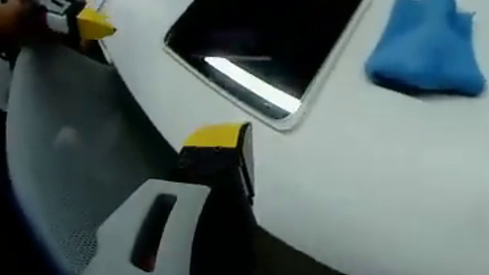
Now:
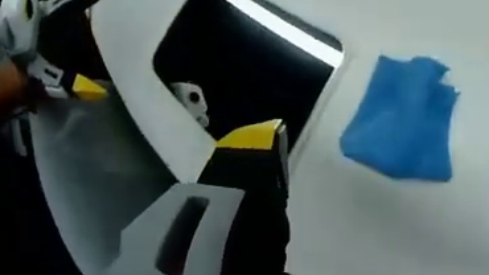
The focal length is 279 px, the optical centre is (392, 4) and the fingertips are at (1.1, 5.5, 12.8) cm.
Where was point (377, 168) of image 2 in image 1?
[406, 88]
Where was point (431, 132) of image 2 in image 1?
[456, 47]
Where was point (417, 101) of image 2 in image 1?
[438, 20]
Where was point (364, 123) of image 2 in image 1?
[389, 44]
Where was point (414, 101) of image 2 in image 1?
[435, 20]
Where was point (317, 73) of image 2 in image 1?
[339, 16]
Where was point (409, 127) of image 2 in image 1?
[434, 43]
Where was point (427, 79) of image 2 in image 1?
[443, 3]
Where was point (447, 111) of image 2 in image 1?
[467, 32]
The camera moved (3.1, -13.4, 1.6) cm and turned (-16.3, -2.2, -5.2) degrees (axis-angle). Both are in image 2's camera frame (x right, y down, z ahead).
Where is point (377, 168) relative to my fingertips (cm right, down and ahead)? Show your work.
Same point in image 1: (406, 88)
Lens distortion: too large to triangulate
Estimated depth ~ 20.3 cm
Right of the camera ~ -1.3 cm
Down from the camera ~ 13.6 cm
Offset = (right, down, depth) - fingertips = (-1.3, 13.6, 20.3) - (1.1, 5.5, 12.8) = (-2.4, 8.1, 7.5) cm
Between the fingers? no
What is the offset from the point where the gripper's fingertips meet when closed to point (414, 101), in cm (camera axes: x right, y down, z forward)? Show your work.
Same point in image 1: (435, 20)
Lens distortion: small
Corrected for the turn = (435, 20) rotated by (16.3, 2.2, 5.2) degrees = (449, -56)
Parallax in y = -56 - 101 = -157 px
Pixels from centre = -56 - 4 = -60 px
Depth = (focal length * move down - pixels from centre * move ahead) / parallax = (279 * (-13.4) - (-60) * 1.6) / (-157) = (-3738.6 - (-96)) / (-157) = -3642.6 / (-157) = 23.2 cm
Right of the camera ~ 1.9 cm
Down from the camera ~ 8.4 cm
Offset = (right, down, depth) - fingertips = (1.9, 8.4, 23.2) - (1.1, 5.5, 12.8) = (0.8, 2.9, 10.4) cm
Between the fingers? no
